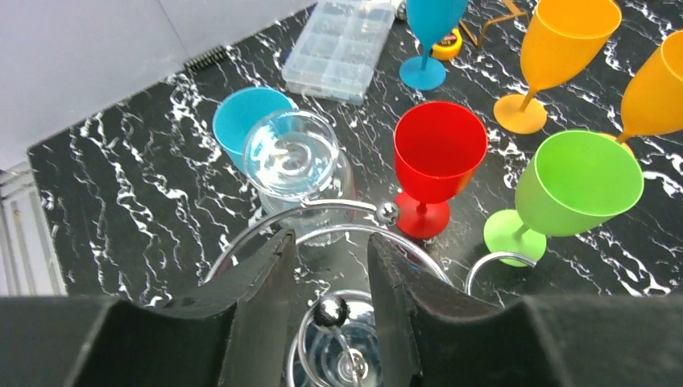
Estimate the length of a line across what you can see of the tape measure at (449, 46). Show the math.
Real size ≈ 5.3 cm
Edge pixels: (435, 58), (461, 37)
Size in pixels = sqrt((461 - 435)^2 + (58 - 37)^2) = 33 px
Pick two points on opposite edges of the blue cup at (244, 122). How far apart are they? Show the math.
Real size ≈ 7.9 cm
Edge pixels: (224, 148), (271, 88)
Size in pixels = sqrt((271 - 224)^2 + (148 - 88)^2) = 76 px
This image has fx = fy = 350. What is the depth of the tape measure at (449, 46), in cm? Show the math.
Distance from the camera = focal length * real size / size in pixels = 350 * 5.3 / 33 = 56.2 cm
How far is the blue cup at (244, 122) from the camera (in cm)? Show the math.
Distance from the camera = focal length * real size / size in pixels = 350 * 7.9 / 76 = 36.4 cm
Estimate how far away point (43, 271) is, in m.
0.478
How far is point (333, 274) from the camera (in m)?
0.433
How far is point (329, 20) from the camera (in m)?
0.587
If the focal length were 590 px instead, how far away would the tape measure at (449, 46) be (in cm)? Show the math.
Distance from the camera = focal length * real size / size in pixels = 590 * 5.3 / 33 = 94.8 cm
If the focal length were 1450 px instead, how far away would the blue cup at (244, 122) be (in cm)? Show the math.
Distance from the camera = focal length * real size / size in pixels = 1450 * 7.9 / 76 = 150.7 cm
